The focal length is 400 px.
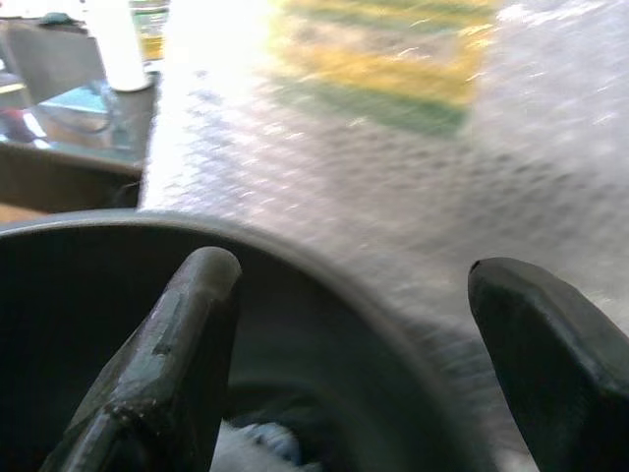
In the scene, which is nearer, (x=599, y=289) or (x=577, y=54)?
(x=577, y=54)

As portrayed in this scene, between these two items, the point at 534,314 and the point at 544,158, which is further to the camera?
the point at 544,158

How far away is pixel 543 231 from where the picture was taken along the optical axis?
152 millimetres

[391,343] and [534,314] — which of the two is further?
[391,343]

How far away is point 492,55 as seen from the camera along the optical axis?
131mm

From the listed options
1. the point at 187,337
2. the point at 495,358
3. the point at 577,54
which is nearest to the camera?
the point at 187,337

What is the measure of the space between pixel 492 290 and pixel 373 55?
99mm

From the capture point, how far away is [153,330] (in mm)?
65

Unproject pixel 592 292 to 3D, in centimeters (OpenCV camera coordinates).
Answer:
(10.7, 2.3, 15.5)

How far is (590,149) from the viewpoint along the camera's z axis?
5.20 inches

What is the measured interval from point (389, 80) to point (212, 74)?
0.079 meters

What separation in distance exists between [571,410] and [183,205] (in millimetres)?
195

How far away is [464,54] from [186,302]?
4.79 inches

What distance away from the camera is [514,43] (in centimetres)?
12.7

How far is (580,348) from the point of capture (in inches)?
2.48

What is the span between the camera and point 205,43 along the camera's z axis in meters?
0.169

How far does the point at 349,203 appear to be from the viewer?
0.182 meters

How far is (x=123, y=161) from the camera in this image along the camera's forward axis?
0.463 metres

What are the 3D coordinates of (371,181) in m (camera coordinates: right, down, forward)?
(0.023, -0.023, 0.173)

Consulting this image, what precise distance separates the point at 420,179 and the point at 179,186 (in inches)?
4.96

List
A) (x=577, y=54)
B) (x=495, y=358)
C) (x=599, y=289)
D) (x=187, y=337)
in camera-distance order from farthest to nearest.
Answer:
(x=599, y=289) > (x=577, y=54) > (x=495, y=358) > (x=187, y=337)

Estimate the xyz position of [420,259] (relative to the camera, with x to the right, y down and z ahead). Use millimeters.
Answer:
(46, 11, 181)
